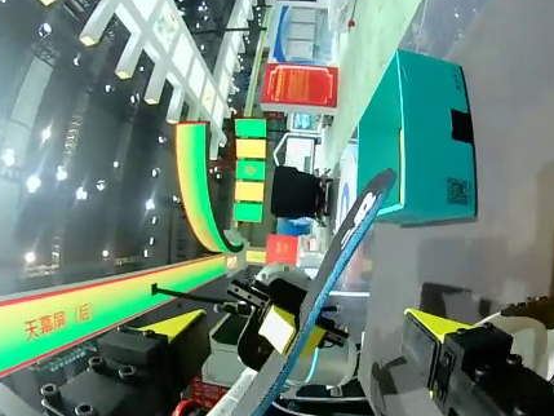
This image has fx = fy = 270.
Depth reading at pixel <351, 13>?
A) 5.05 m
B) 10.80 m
A) 5.05 m
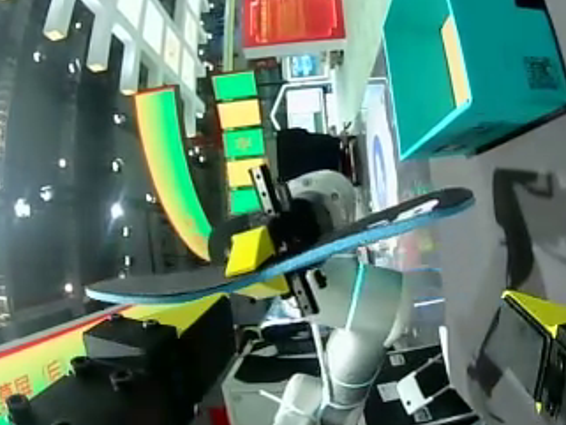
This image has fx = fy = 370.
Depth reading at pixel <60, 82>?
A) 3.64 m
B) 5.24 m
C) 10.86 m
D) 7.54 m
B) 5.24 m
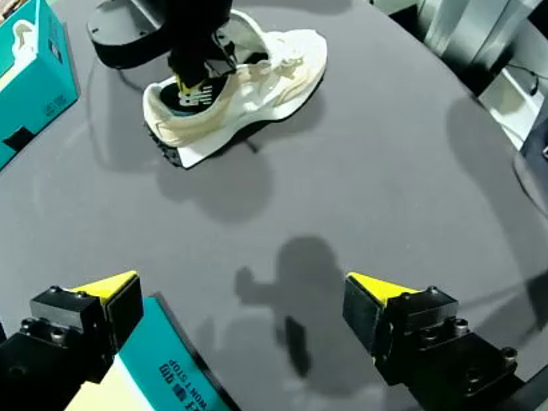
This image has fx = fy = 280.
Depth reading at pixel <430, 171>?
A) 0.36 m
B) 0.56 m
A) 0.36 m
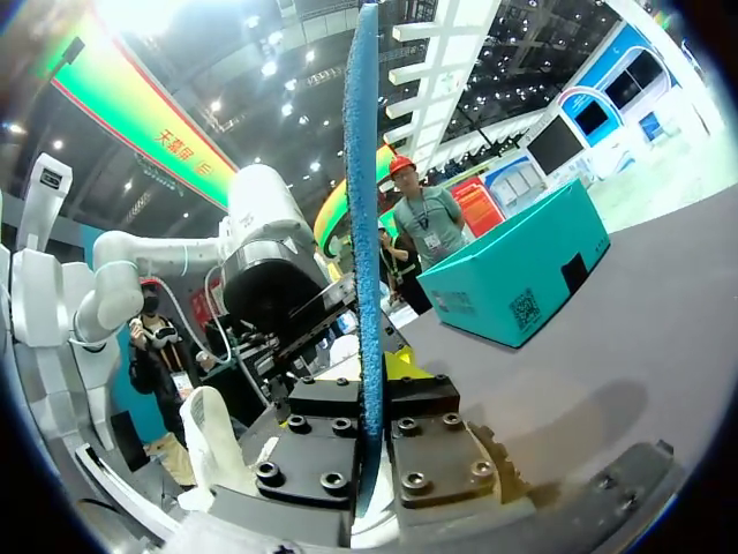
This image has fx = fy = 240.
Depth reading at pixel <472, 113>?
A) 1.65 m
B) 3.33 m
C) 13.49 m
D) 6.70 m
D) 6.70 m
